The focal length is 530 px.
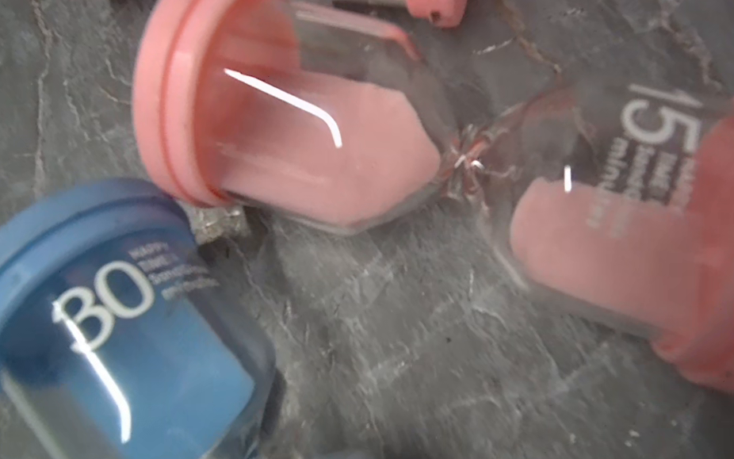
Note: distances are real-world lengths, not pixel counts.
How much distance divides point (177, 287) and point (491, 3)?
0.299 ft

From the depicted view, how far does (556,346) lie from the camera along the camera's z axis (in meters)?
0.104

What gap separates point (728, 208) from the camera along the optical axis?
0.219 ft

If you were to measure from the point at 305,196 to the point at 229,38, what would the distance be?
0.028 metres

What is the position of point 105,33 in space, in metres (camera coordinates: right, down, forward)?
(-0.069, -0.049, 0.144)

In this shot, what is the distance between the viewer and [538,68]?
0.119 meters

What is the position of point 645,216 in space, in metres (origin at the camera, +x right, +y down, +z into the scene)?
(0.037, -0.002, 0.071)

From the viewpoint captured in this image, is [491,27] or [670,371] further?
[491,27]

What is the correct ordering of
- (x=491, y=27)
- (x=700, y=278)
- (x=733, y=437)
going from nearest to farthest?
(x=700, y=278)
(x=733, y=437)
(x=491, y=27)

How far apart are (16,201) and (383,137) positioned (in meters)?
0.100

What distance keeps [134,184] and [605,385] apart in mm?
95

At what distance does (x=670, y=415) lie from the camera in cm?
9.8

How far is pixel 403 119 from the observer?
0.099 m

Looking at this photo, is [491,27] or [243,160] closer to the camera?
[243,160]

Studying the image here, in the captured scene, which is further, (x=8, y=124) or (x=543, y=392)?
(x=8, y=124)

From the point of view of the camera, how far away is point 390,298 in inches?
4.44

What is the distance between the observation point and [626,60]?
0.379ft

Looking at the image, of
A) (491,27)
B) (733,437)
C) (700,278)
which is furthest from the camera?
(491,27)

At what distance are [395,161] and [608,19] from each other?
6.3 centimetres

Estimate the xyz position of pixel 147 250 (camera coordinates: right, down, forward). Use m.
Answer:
(-0.038, 0.003, 0.094)

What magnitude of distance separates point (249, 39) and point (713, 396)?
0.341ft

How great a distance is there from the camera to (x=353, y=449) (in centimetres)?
10.7

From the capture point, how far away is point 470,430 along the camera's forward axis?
0.104 metres
